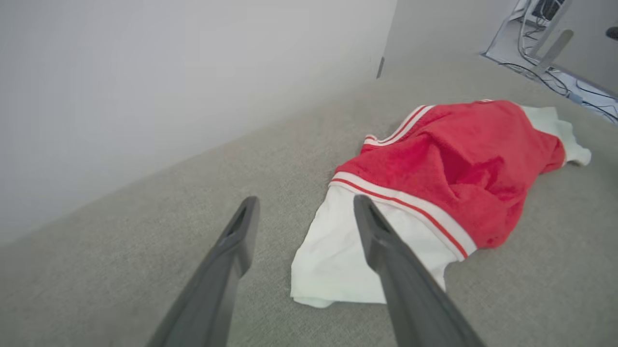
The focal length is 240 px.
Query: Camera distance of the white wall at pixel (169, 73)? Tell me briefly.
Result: That's 32.8 cm.
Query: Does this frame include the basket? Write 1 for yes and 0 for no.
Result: 0
